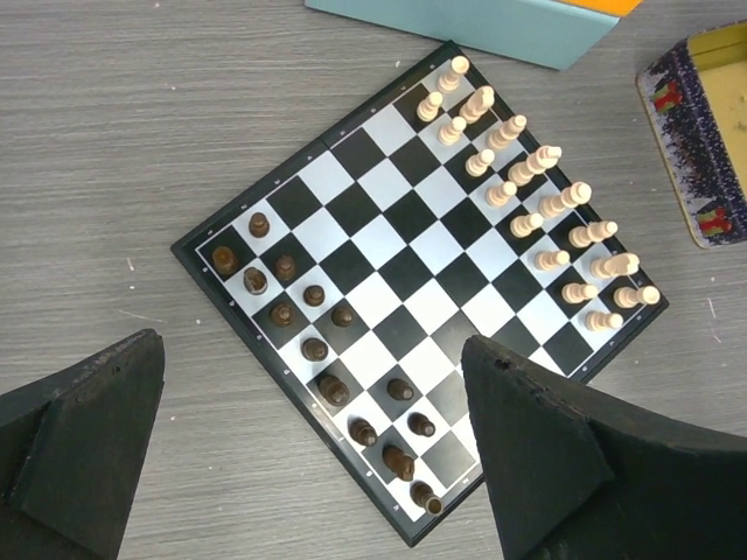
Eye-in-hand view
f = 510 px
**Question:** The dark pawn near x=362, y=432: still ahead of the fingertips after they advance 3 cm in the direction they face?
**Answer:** yes

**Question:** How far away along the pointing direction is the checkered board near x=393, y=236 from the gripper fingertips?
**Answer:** approximately 19.3 cm

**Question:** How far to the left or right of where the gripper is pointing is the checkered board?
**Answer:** right 5.9 cm

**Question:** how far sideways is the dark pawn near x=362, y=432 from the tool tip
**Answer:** right 3.1 cm

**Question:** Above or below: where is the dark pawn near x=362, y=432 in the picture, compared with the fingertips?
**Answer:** below

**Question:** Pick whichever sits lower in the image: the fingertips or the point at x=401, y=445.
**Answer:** the point at x=401, y=445

